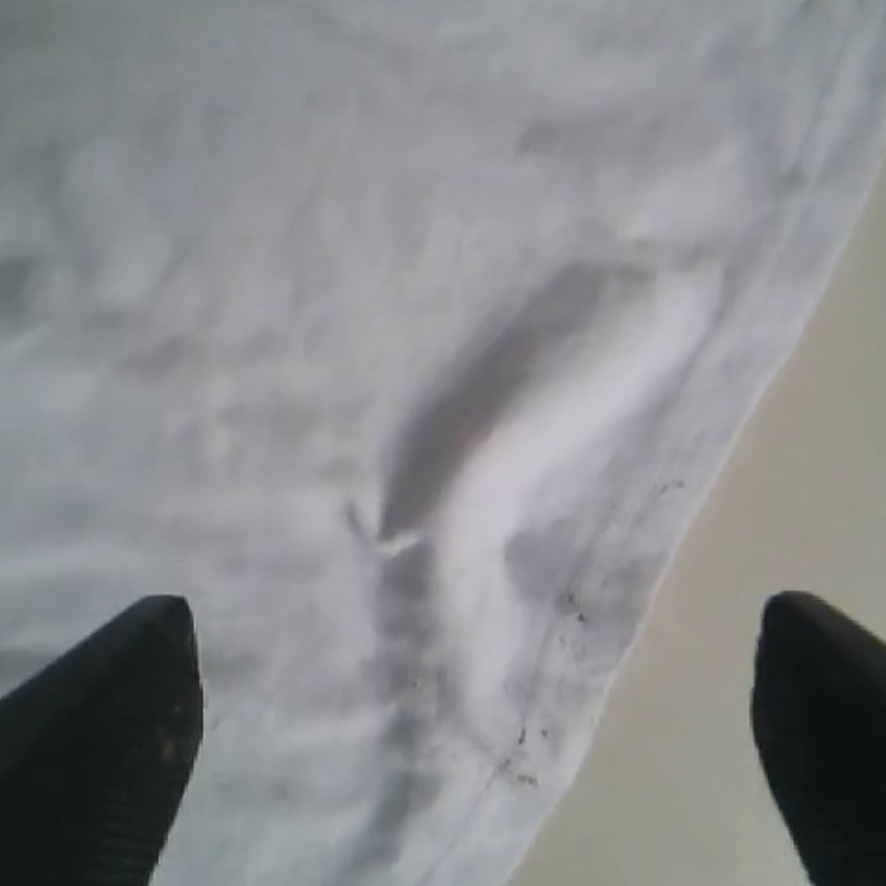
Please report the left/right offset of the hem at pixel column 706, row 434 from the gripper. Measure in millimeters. It comes to 60 mm to the right.
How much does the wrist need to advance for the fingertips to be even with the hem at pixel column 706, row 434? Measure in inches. That'd be 4.5 in.
